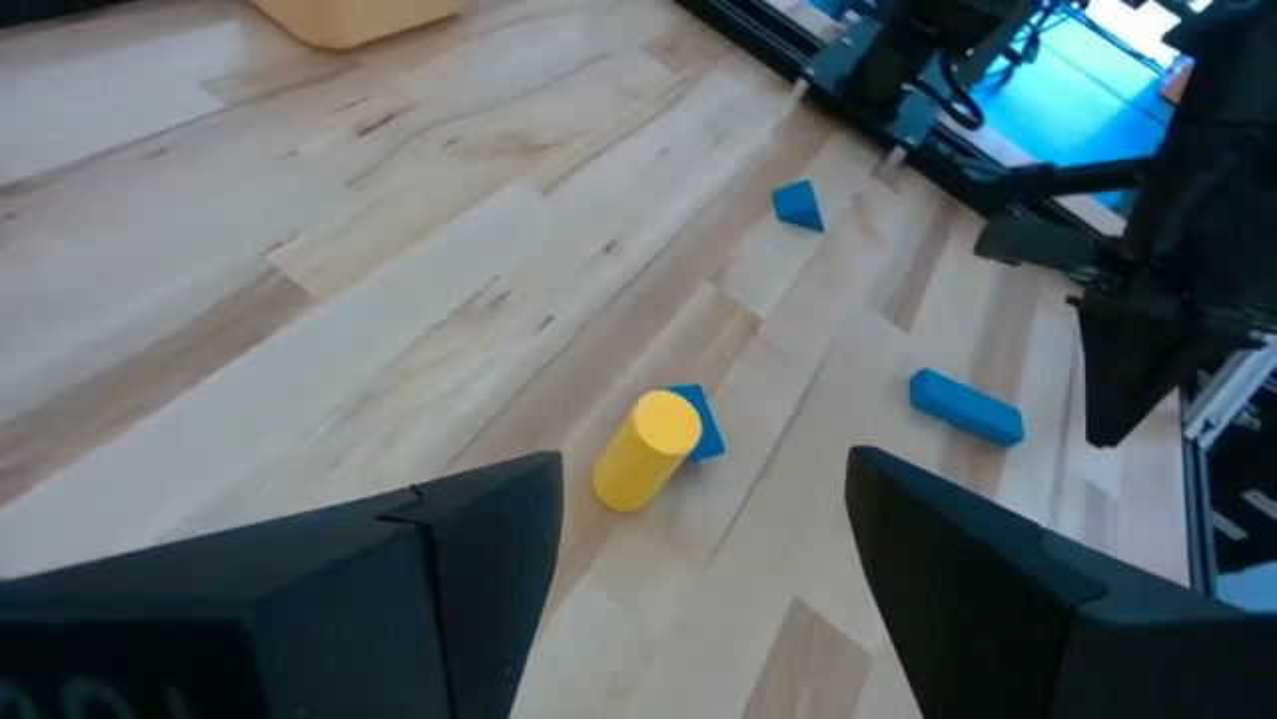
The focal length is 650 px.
Q: Suppose a lens blur is added that grows stronger with distance from the camera. Which of the yellow cylinder at (659, 436) or the blue block at (954, 402) would be more blurred?
A: The blue block.
Q: A tool is carried from the blue block at (954, 402) straight over to the yellow cylinder at (659, 436). Does it head right or left in the picture?
A: Left.
